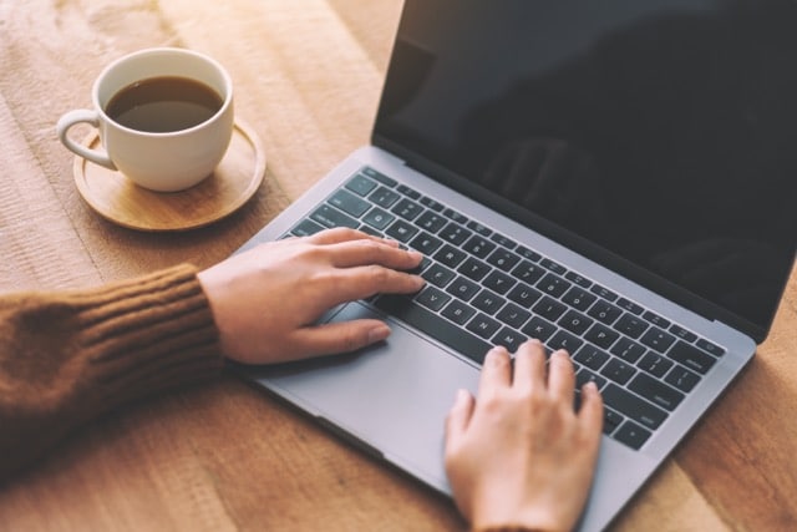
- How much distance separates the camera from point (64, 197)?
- It's roughly 103.5 cm from the lens.
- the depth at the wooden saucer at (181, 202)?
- The camera is 102.7 cm from the wooden saucer at (181, 202).
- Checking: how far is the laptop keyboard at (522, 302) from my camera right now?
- Approximately 97.1 cm.
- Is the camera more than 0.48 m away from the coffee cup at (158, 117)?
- Yes
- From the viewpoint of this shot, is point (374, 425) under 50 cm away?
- No
